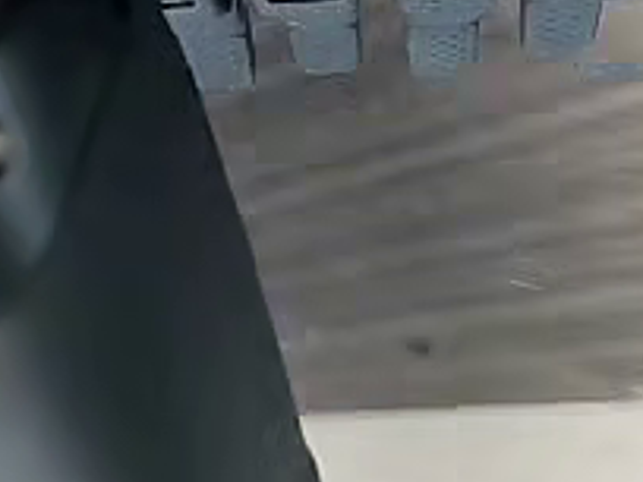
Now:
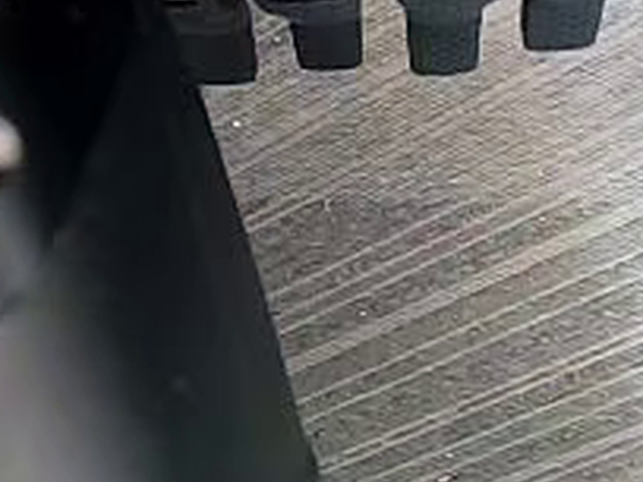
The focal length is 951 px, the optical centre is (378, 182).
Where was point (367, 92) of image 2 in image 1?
out of view
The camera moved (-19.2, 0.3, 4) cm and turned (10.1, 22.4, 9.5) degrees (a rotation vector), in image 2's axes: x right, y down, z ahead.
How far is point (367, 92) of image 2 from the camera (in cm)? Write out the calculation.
In image 1: out of view, so can't triangulate
Estimated depth ≈ 56.8 cm
